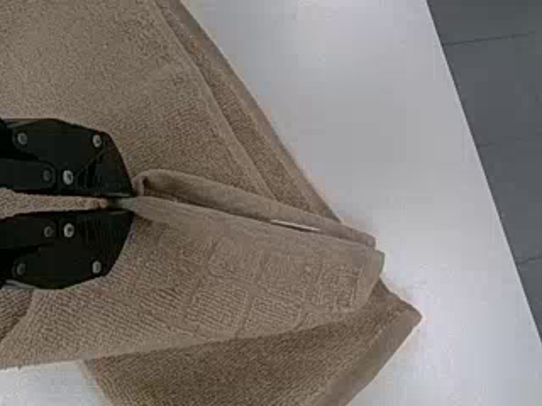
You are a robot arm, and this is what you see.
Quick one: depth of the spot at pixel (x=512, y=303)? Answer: Roughly 27.8 cm.
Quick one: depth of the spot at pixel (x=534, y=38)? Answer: Roughly 151.8 cm.
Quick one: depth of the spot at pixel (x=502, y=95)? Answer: Roughly 141.5 cm.
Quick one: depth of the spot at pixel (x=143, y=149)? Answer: Roughly 22.3 cm.
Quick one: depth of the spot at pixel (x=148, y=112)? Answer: Roughly 22.6 cm.
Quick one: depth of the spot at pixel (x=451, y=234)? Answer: Roughly 27.6 cm.
